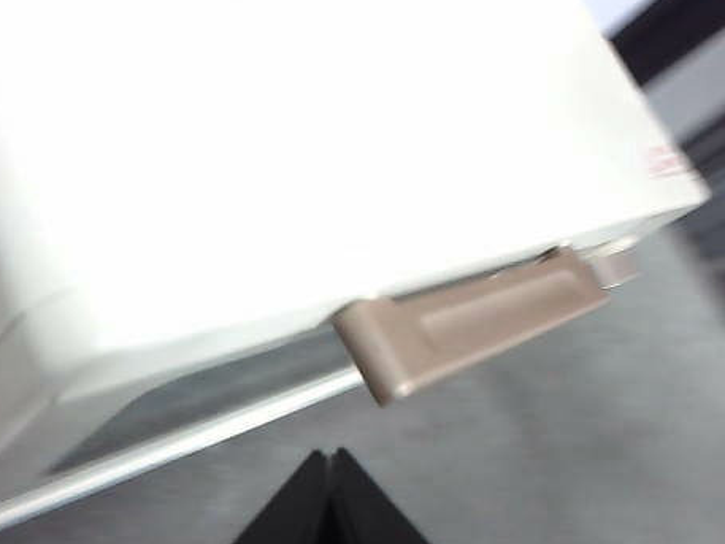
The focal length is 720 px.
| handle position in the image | (479, 325) |
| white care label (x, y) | Not visible |
